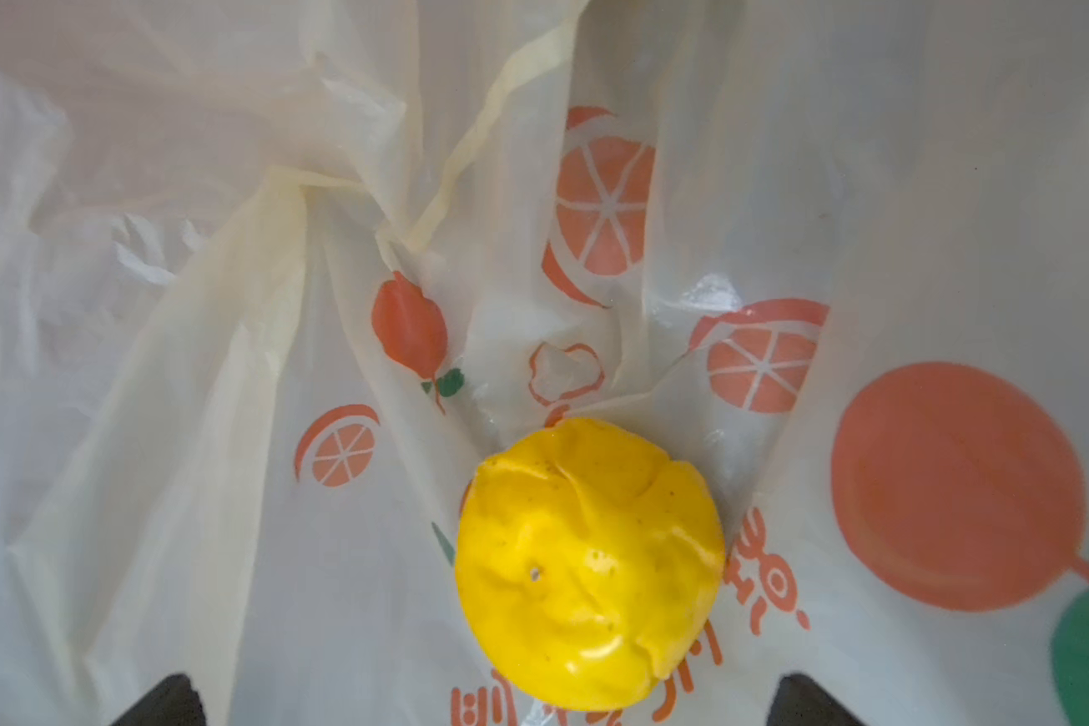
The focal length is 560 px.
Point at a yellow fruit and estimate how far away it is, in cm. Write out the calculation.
Position in the image: (592, 532)
Endpoints: (461, 520), (709, 613)
Size in the image = sqrt((709 - 461)^2 + (613 - 520)^2) = 265 px
Actual size: about 6.8 cm
Depth = focal length * actual size / size in the image = 560 * 6.8 / 265 = 14.4 cm
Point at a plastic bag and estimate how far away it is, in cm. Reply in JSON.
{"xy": [881, 153], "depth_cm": 15.5}
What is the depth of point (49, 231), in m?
0.159
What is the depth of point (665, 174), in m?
0.189
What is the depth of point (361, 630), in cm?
20.5
